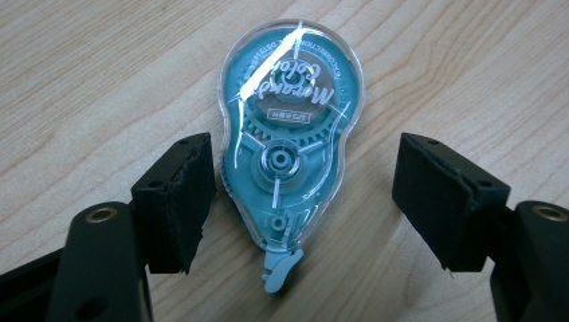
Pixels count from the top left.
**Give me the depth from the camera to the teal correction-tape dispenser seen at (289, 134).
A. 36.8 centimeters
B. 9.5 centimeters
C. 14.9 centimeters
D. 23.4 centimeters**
B.

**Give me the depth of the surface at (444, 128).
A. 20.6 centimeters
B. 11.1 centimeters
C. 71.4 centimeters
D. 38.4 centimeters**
B.

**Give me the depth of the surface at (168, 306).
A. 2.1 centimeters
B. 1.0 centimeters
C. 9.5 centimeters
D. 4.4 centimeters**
C.

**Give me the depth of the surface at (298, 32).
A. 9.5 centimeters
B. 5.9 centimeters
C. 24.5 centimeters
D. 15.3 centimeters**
A.

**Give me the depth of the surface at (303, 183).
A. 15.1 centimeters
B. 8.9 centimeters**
B.

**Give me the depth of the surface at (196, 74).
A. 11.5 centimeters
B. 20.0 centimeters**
A.

